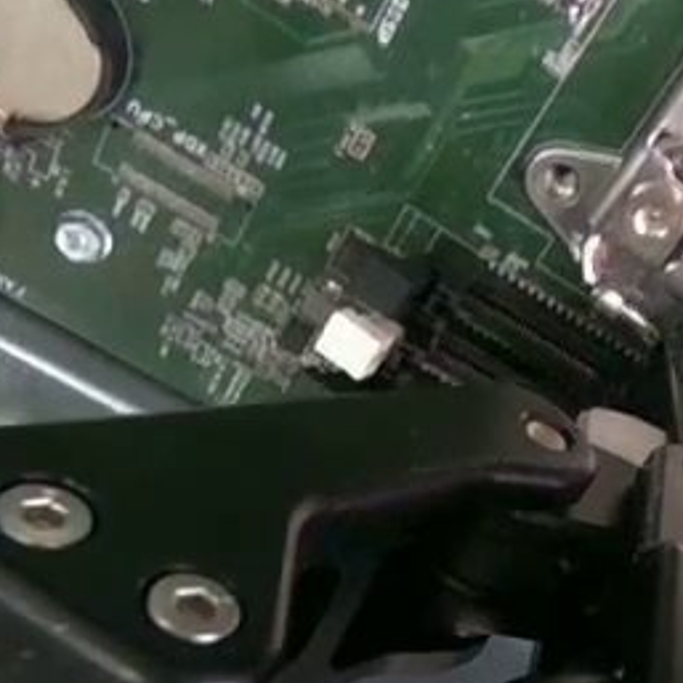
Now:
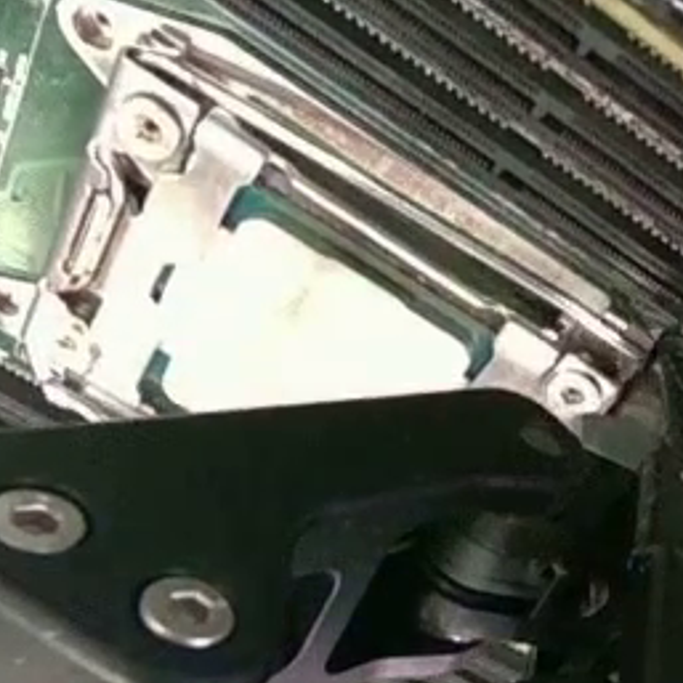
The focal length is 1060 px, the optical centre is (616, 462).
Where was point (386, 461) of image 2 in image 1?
on the gripper
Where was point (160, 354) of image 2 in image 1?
out of view
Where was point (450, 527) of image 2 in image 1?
on the gripper
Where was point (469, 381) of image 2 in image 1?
out of view
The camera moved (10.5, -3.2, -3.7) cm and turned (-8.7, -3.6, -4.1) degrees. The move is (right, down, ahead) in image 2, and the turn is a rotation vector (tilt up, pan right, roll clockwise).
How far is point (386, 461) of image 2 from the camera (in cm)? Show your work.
Same point in image 1: it moves with the camera, so can't triangulate
Depth by eye ≈ 9.6 cm
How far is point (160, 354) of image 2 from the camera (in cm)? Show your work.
Same point in image 1: out of view, so can't triangulate
Depth by eye ≈ 16.7 cm
